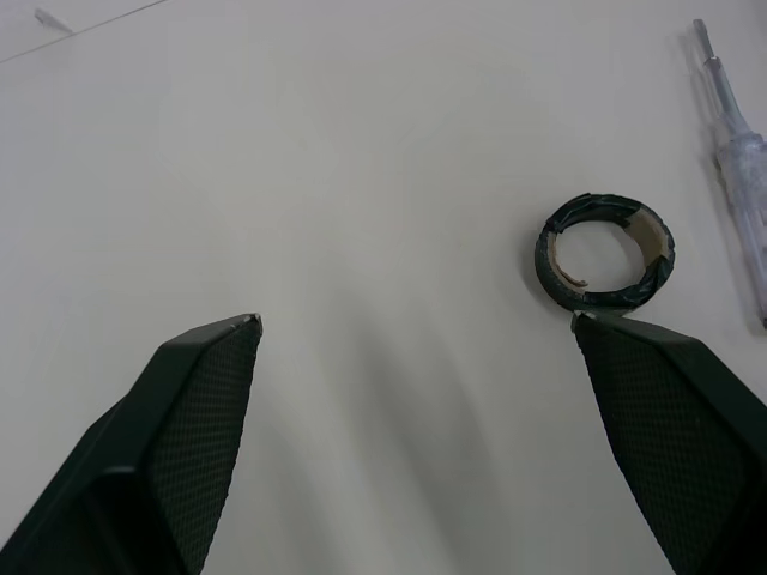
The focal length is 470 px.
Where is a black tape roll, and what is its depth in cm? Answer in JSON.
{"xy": [640, 222], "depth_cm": 15.8}
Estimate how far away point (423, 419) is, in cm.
15.4
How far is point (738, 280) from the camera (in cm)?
15.6
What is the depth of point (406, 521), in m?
0.144
